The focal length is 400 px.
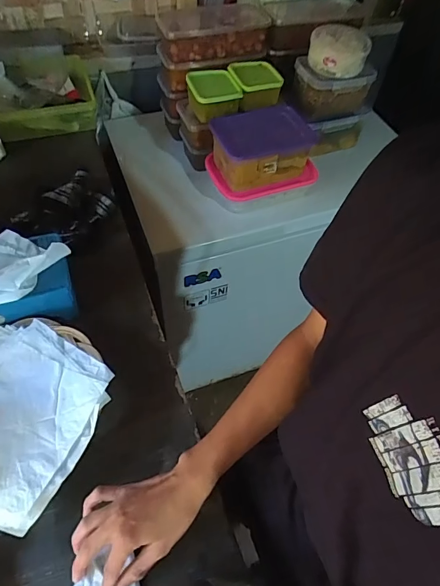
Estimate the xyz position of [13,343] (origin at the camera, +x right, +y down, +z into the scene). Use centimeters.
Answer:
(-30.9, 7.5, 60.4)

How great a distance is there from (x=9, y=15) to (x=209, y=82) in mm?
553

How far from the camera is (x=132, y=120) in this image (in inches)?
45.44

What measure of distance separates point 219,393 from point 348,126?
3.479 feet

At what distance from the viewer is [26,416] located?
546 millimetres

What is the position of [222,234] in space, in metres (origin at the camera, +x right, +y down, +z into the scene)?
(0.007, -0.136, 0.941)

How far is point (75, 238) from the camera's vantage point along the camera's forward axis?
0.751 metres

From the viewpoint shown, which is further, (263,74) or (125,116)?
(125,116)

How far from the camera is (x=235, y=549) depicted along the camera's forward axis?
49.9cm

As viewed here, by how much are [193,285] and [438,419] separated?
78.8 cm

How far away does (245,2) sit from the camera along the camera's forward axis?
1019 millimetres

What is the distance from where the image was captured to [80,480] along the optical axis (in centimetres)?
52.3

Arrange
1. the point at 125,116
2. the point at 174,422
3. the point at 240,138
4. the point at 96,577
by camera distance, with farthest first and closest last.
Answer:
the point at 125,116, the point at 240,138, the point at 174,422, the point at 96,577

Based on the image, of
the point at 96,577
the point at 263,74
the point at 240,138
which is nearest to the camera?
the point at 96,577

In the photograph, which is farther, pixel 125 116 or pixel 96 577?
pixel 125 116

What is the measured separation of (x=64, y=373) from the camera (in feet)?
1.911

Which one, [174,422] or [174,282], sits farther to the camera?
[174,282]

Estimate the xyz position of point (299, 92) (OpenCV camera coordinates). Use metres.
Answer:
(0.188, -0.479, 0.963)

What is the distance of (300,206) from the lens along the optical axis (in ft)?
3.266

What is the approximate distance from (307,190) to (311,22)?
0.423 m

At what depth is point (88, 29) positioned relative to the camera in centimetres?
112.0

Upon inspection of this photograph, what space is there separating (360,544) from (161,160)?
93.7 cm
